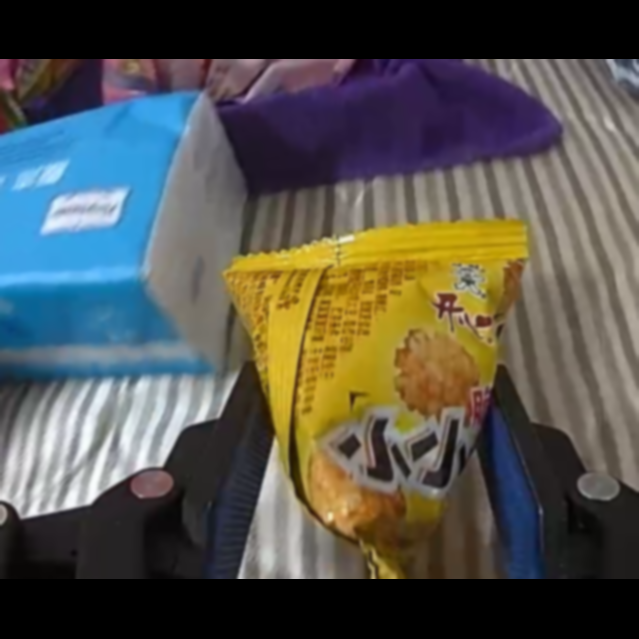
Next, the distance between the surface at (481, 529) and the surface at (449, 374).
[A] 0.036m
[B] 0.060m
B
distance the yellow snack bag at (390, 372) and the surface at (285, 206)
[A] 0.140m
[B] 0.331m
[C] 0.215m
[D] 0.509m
A
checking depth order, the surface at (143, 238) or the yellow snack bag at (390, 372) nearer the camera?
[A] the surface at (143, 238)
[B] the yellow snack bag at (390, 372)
B
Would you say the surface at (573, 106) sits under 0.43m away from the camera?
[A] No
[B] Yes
B
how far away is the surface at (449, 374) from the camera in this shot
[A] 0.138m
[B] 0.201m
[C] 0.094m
C
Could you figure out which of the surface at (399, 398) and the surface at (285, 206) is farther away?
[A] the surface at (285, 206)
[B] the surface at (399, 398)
A
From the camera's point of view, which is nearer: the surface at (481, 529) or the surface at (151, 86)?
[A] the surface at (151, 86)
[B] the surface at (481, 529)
B
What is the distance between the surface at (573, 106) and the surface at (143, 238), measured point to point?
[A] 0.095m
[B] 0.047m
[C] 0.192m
C
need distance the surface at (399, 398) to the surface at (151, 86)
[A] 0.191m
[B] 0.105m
A
